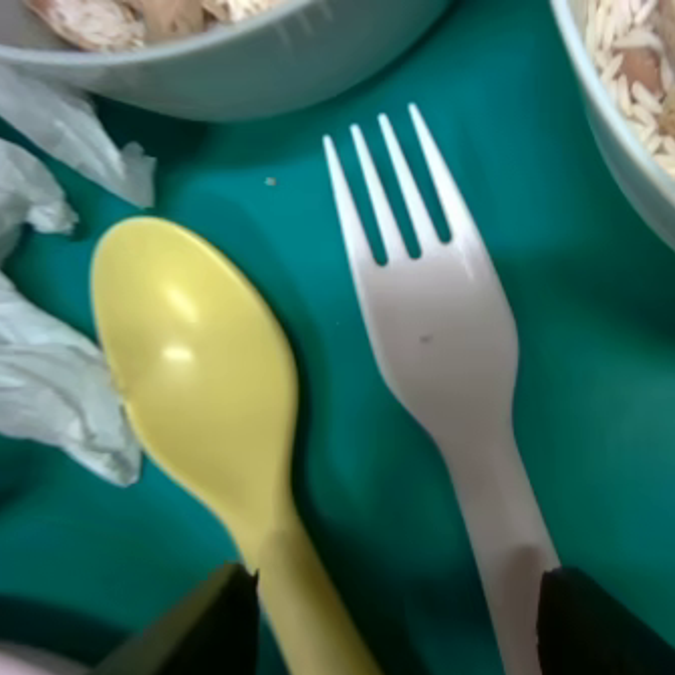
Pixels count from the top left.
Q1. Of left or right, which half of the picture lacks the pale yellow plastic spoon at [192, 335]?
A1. Right

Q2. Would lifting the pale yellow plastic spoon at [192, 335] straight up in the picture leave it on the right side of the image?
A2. No

